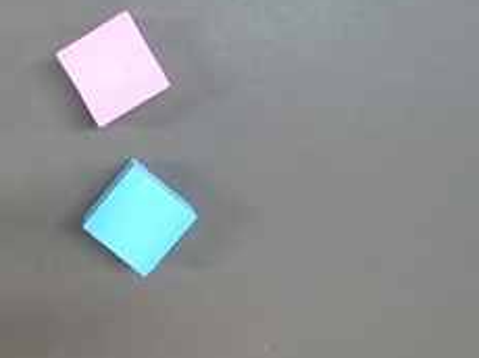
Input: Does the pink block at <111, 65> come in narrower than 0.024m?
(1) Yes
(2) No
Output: 2
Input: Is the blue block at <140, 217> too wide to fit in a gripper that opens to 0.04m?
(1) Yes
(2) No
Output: 1
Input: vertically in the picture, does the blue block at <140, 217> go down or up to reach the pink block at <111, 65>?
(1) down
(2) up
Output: 2
